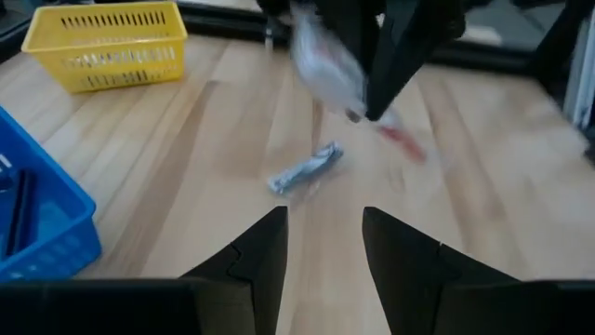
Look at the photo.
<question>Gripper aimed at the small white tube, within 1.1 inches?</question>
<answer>no</answer>
